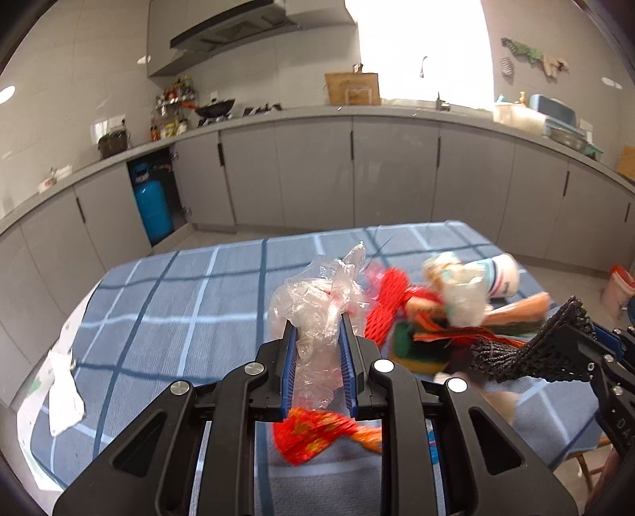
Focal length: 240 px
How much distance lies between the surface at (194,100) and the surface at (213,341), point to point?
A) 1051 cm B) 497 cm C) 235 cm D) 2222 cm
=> C
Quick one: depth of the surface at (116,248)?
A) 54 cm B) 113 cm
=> B
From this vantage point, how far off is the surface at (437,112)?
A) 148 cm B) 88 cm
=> B
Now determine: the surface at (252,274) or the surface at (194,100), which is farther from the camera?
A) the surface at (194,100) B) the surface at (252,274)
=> A
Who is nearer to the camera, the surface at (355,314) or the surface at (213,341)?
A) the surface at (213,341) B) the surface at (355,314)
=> B
